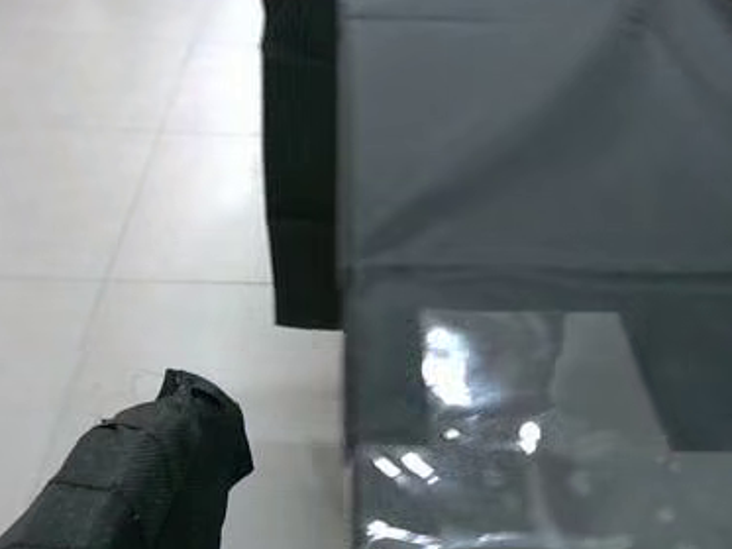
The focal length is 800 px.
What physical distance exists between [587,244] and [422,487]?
0.113 metres

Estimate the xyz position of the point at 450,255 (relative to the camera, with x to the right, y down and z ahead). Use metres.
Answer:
(0.026, -0.005, 0.243)

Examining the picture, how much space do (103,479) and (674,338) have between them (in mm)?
177

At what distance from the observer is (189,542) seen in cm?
8.6

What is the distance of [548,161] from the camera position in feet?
0.960

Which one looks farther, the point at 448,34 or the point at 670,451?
the point at 448,34

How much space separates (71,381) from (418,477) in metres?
1.069

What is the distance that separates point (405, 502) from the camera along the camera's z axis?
169 mm

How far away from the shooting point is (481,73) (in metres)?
0.354

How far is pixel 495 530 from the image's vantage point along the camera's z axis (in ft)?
0.535

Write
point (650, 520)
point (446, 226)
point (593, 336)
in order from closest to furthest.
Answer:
point (650, 520)
point (593, 336)
point (446, 226)

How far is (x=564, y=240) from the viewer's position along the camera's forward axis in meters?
0.252

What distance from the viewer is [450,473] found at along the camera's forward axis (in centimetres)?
17.5

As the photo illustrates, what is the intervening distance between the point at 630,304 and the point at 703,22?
0.888ft

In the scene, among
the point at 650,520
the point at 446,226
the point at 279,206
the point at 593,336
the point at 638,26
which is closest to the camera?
the point at 650,520

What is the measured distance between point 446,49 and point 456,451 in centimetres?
24.3

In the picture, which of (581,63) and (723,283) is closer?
(723,283)

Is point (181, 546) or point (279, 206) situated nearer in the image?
point (181, 546)

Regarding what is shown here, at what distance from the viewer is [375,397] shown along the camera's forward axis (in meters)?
0.196

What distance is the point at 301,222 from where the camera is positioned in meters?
0.918

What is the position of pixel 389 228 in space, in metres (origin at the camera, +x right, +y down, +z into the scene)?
(0.008, -0.014, 0.253)

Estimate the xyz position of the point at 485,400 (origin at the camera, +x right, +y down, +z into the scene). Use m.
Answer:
(0.030, 0.031, 0.194)

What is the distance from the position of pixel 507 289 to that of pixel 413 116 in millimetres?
111
